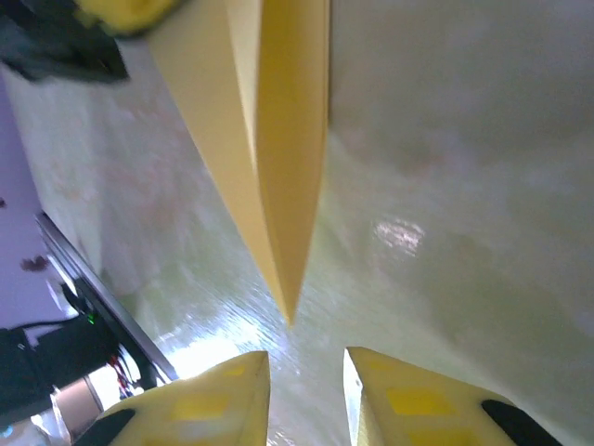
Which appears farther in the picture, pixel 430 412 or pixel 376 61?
pixel 376 61

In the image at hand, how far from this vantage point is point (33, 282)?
0.633 m

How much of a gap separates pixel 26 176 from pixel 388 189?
26.05 inches

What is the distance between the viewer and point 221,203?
0.526 ft

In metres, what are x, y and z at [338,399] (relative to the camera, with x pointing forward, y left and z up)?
(0.140, -0.015, -0.068)

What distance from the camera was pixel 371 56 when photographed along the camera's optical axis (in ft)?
0.291

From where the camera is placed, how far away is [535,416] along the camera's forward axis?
8.5 centimetres

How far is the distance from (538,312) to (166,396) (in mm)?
80

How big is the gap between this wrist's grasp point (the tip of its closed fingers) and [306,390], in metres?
0.071

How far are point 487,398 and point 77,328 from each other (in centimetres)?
42.4

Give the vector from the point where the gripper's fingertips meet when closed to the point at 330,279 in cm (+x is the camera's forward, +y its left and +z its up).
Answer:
(3.1, -0.9, 1.8)

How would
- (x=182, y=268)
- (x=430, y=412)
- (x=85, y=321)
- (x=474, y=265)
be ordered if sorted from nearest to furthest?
(x=430, y=412) → (x=474, y=265) → (x=182, y=268) → (x=85, y=321)

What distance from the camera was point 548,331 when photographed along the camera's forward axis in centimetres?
7.8

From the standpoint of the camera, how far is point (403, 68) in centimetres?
8.4

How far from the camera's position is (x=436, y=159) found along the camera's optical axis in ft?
0.278

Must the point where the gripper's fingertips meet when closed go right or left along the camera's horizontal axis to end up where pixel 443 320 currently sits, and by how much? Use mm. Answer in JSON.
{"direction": "right", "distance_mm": 37}

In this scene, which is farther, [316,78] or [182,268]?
[182,268]

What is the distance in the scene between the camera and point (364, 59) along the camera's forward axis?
0.297 feet

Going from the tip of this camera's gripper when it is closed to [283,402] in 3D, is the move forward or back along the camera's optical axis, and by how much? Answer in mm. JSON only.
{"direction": "forward", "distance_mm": 79}

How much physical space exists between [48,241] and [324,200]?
0.622 metres

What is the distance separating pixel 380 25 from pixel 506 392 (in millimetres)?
95

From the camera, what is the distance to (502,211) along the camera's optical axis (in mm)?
77

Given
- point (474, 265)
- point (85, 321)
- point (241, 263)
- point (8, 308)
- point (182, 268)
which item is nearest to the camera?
point (474, 265)

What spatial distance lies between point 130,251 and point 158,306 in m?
0.049

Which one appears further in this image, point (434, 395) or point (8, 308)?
point (8, 308)

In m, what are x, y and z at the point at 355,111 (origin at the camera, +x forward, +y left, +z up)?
(0.097, -0.015, 0.030)

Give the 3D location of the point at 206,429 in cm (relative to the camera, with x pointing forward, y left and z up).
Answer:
(5.8, 1.5, -3.3)
